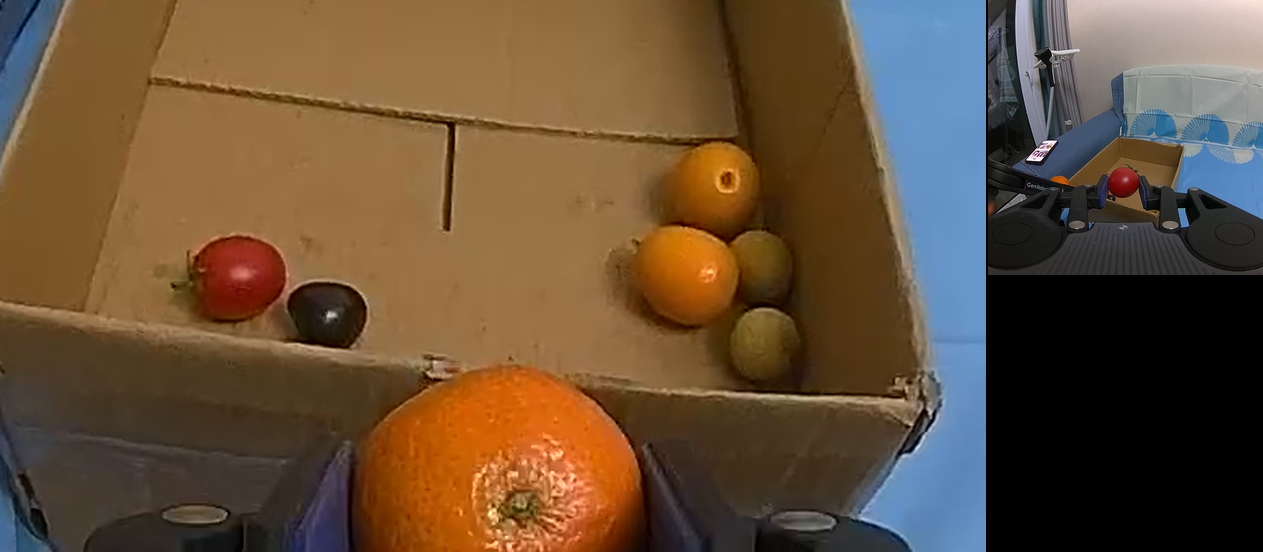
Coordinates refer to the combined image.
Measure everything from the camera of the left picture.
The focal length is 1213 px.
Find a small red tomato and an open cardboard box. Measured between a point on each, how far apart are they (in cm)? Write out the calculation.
Small red tomato: at (234, 277), depth ≈ 42.4 cm
Open cardboard box: at (841, 98), depth ≈ 43.8 cm
Difference in the image plane ≈ 23.1 cm
Depth difference = 43.8 - 42.4 = 1.4 cm
Straight-line distance = sqrt(difference in the image plane^2 + depth difference^2) = sqrt(23.1^2 + 1.4^2) = 23.1 cm
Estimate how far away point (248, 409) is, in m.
0.33
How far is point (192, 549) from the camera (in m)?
0.10
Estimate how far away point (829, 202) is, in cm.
43.1
